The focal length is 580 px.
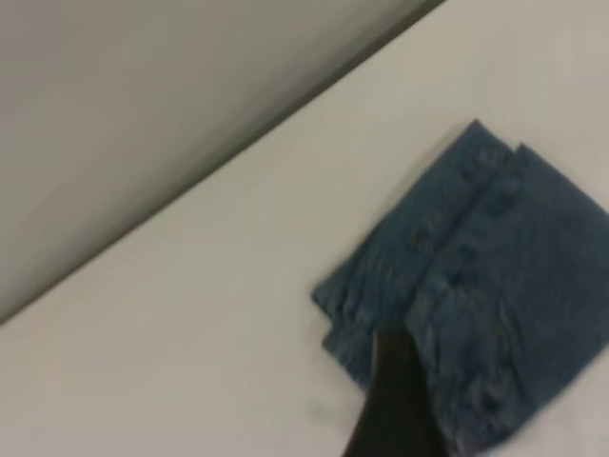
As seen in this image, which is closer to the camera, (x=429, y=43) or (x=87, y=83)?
(x=87, y=83)

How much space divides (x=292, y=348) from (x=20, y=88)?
30.9 cm

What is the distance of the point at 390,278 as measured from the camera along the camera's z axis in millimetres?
536

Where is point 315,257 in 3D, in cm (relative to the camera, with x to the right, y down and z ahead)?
(0.5, 2.2, 56.6)

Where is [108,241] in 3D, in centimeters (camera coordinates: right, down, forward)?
(-22.1, 0.8, 64.4)

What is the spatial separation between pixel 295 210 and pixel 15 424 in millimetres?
334

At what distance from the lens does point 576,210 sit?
20.22 inches

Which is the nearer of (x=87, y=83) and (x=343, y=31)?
(x=87, y=83)

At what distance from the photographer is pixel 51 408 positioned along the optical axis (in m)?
0.557

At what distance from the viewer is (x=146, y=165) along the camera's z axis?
590mm

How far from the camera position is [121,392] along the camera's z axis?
55.2 cm

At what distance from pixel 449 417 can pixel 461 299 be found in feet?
0.327

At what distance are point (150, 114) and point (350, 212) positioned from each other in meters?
0.210

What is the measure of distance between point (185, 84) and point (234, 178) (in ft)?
0.370

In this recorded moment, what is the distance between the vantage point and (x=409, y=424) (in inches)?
3.50

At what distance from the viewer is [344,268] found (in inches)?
21.87

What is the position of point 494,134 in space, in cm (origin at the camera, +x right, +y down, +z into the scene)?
(17.9, -9.7, 57.1)

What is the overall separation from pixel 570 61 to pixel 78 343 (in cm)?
56.1

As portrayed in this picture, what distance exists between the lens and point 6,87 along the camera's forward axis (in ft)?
1.370

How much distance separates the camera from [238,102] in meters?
0.612
